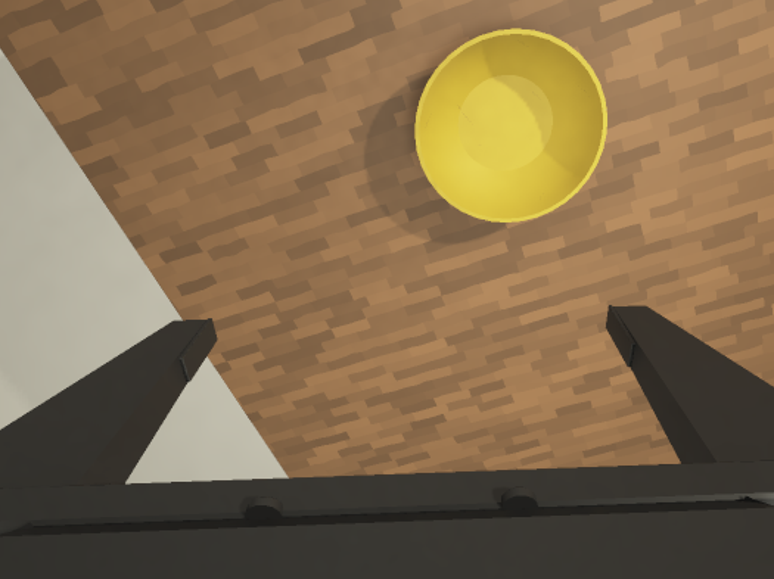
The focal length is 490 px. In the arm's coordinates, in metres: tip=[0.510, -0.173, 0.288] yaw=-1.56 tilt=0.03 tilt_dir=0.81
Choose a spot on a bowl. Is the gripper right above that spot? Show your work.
Bowl: at (510, 125)
Where the gripper would land: (431, 127)
Gap right in the picture ~ 0.060 m
Gap up in the picture ~ -0.004 m
Picture right, in the arm's axes = (cos(yaw), sin(yaw)) = (cos(-1.56), sin(-1.56)) = (0.011, -1.000)
Picture up, in the arm's axes = (-sin(yaw), cos(yaw)) = (1.000, 0.011)
Move = gap right * picture right + gap up * picture up = 0.060 * (0.011, -1.000) + (-0.004) * (1.000, 0.011) = (-0.003, -0.060) m
Target = tip + move = (0.510, -0.173) + (-0.003, -0.060) = (0.507, -0.233) m
Distance to move = sqrt((-0.003)**2 + (-0.060)**2) = 0.060 m
Lined up (within 0.02 m)? 0.060 >= 0.02, so no
